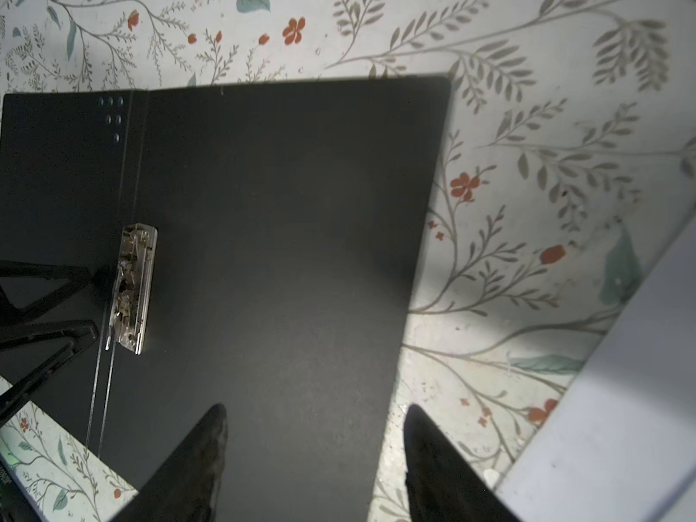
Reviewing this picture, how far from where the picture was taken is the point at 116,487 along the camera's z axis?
24.0 centimetres

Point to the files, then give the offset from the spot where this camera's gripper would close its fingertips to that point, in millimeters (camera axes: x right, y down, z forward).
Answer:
(658,384), offset (133, -3, 37)

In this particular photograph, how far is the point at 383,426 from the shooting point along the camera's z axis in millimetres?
165

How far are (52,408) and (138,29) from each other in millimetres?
352

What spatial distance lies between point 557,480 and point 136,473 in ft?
0.954

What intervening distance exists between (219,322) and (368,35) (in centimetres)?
19.5

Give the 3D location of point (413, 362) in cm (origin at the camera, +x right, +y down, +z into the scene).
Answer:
(3.4, 5.0, 16.1)

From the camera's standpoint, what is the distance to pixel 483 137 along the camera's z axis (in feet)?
0.494

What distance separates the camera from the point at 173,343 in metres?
0.215

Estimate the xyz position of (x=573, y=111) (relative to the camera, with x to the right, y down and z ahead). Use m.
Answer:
(0.098, -0.062, 0.140)

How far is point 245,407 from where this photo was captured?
19.4 centimetres

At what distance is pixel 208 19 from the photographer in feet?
0.676

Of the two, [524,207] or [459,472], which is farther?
[524,207]

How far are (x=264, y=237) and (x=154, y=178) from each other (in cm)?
11.8

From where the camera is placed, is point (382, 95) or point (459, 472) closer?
point (459, 472)

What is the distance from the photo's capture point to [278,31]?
7.36 inches

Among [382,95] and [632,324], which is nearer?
[632,324]

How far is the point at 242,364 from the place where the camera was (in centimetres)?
19.4
